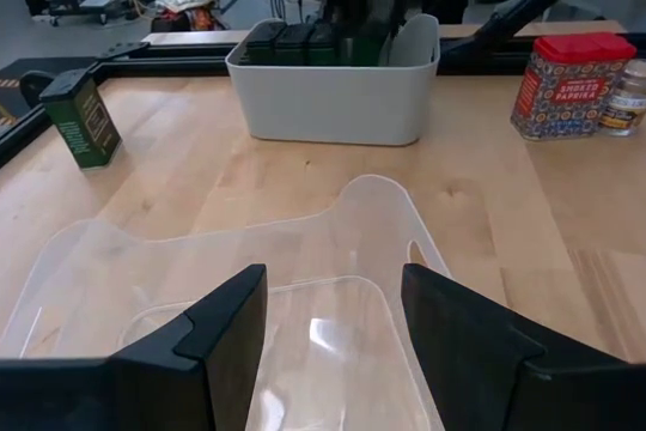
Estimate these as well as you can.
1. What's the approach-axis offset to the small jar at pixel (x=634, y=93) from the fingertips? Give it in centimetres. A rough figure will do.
about 25 cm
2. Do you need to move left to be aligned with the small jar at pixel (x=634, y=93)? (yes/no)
no
